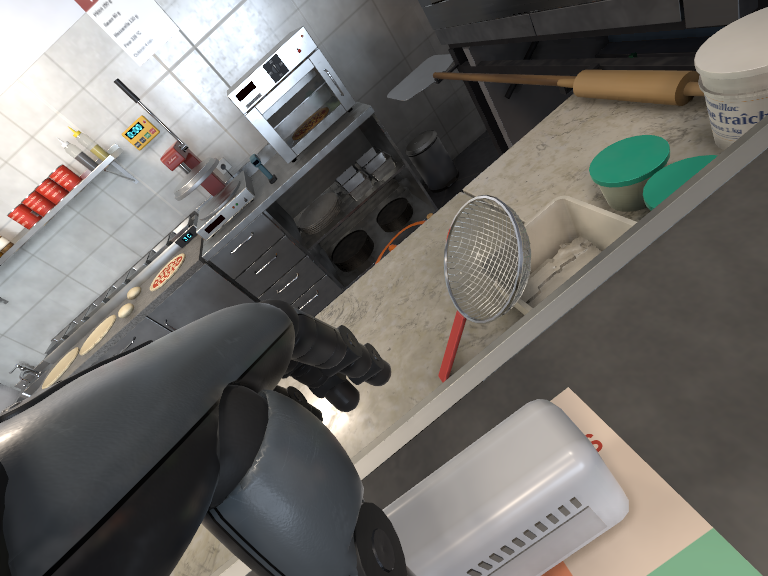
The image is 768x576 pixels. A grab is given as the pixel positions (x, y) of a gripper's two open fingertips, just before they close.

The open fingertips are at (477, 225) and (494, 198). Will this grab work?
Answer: Yes

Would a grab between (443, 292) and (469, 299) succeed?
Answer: Yes

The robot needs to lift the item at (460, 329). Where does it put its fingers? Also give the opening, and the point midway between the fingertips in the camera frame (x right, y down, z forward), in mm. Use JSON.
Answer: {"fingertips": [[447, 304], [474, 308]], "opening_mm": 50, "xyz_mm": [117, 28, 584]}

